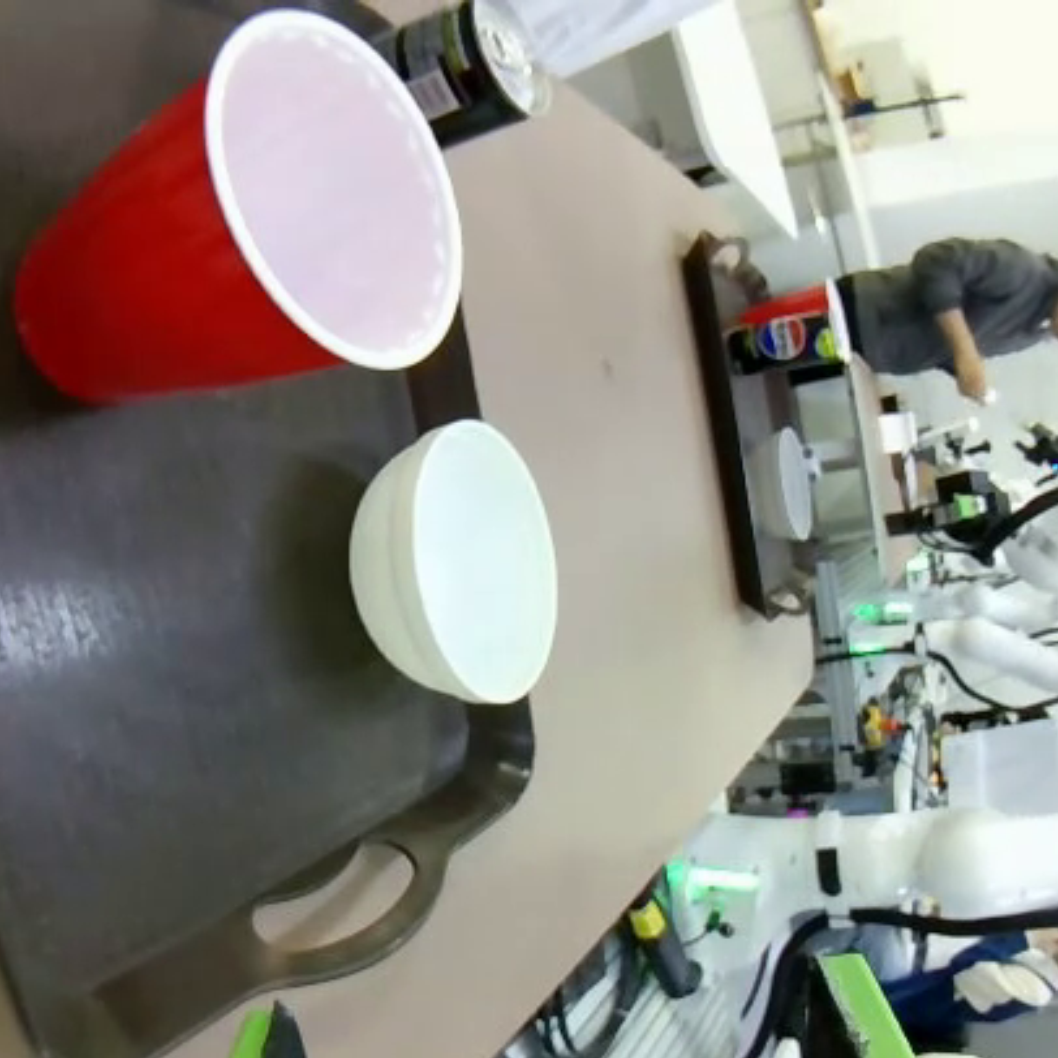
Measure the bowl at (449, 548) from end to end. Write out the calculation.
Actual size ≈ 10.2 cm
Opposite edges: (453, 423), (453, 694)
Size in the image = 694 − 423 = 271 px
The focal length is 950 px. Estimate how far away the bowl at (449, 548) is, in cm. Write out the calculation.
Depth = focal length × actual size ÷ size in the image = 950 × 10.2 ÷ 271 = 35.8 cm
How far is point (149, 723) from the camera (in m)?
0.280
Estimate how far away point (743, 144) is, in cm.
130.9
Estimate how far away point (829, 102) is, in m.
3.299
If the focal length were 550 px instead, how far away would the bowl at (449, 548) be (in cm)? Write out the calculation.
Depth = focal length × actual size ÷ size in the image = 550 × 10.2 ÷ 271 = 20.7 cm
